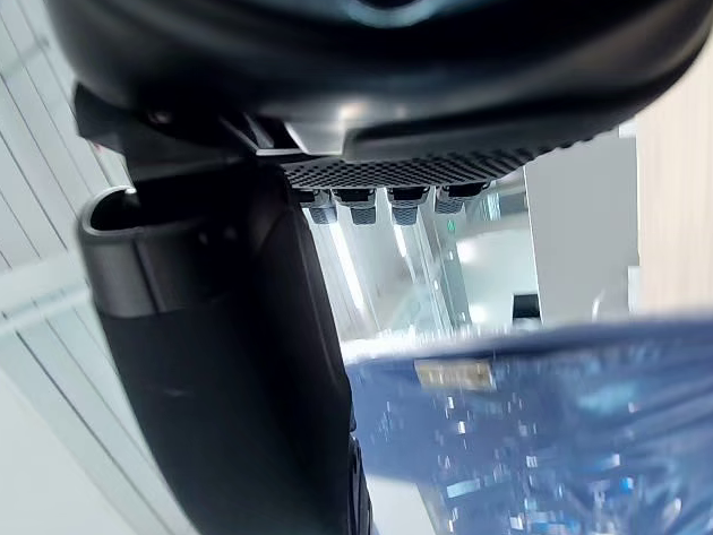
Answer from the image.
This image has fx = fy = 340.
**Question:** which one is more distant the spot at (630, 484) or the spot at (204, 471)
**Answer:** the spot at (630, 484)

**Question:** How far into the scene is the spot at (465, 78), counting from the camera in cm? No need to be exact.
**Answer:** 5 centimetres

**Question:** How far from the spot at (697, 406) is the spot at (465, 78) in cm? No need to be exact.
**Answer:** 24 centimetres

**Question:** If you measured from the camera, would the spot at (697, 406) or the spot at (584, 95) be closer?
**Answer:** the spot at (584, 95)

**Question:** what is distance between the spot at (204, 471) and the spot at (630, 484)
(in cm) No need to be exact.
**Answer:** 26 centimetres

